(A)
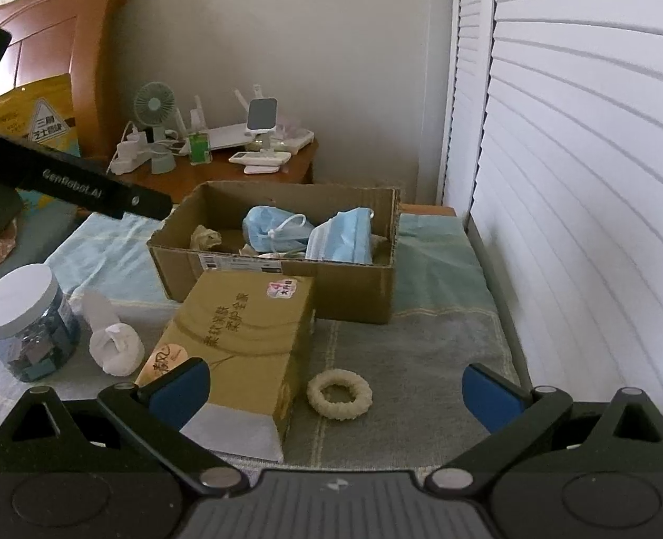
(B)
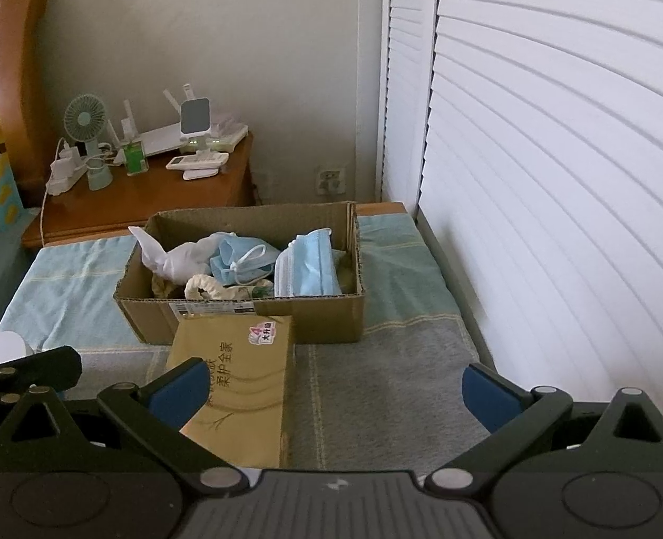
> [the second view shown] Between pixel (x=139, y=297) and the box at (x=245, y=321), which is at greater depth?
Pixel (x=139, y=297).
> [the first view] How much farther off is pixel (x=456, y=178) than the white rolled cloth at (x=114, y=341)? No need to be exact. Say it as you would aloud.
Fifty-three centimetres.
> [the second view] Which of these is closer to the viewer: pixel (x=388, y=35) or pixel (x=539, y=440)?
Pixel (x=539, y=440).
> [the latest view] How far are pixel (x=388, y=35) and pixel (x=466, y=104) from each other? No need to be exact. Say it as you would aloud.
Fifty-five centimetres.
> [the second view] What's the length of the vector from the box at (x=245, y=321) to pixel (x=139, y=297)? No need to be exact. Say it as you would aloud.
Fourteen centimetres.
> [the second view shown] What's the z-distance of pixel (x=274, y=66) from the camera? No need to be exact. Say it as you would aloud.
Eighty-eight centimetres.
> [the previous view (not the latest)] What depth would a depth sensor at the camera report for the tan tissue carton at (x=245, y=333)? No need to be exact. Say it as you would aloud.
Twenty-six centimetres.
